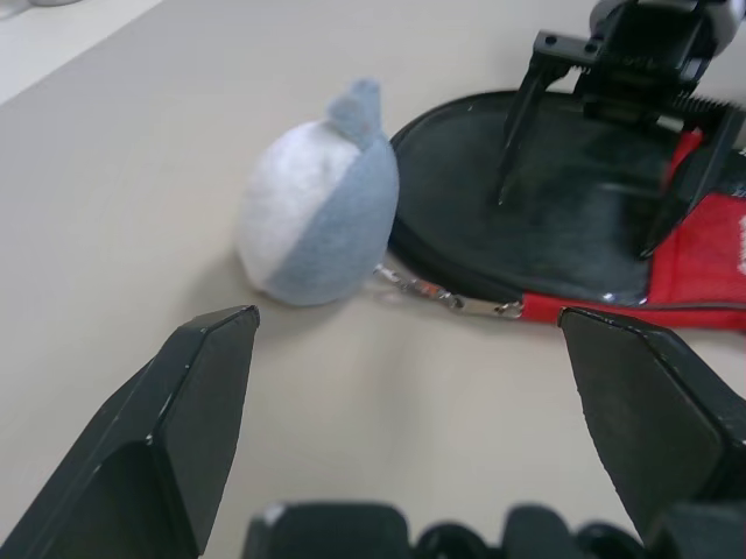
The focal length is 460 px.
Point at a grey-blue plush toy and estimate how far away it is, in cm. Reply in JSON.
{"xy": [322, 192], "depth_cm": 16.4}
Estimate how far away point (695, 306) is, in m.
0.183
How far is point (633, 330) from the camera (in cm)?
7.9
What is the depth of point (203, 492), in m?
0.069
